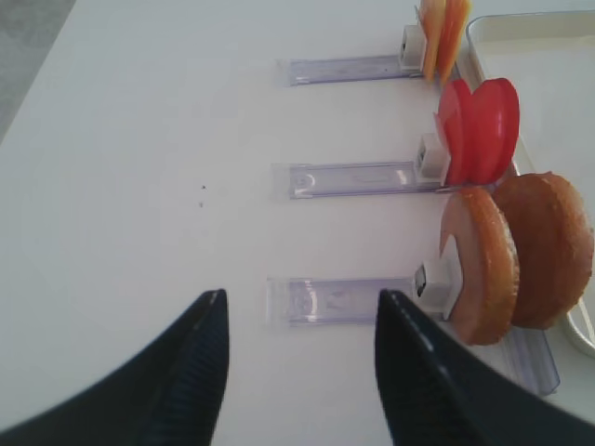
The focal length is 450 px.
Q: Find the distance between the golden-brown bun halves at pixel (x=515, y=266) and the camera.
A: 23.8 centimeters
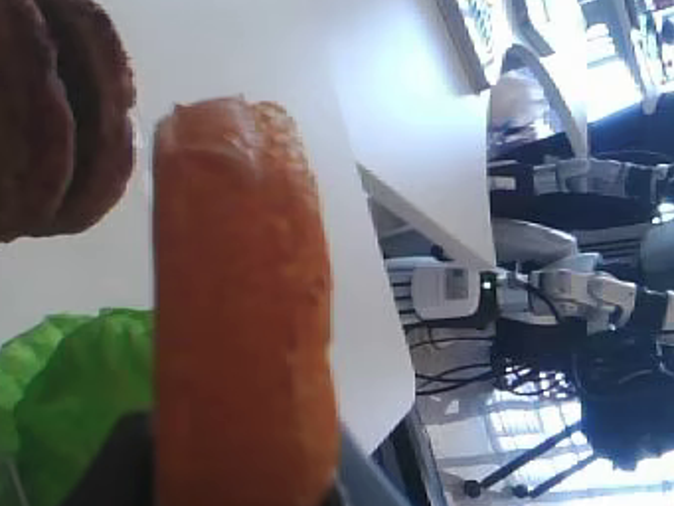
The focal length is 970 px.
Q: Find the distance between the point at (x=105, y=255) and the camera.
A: 41.5 centimeters
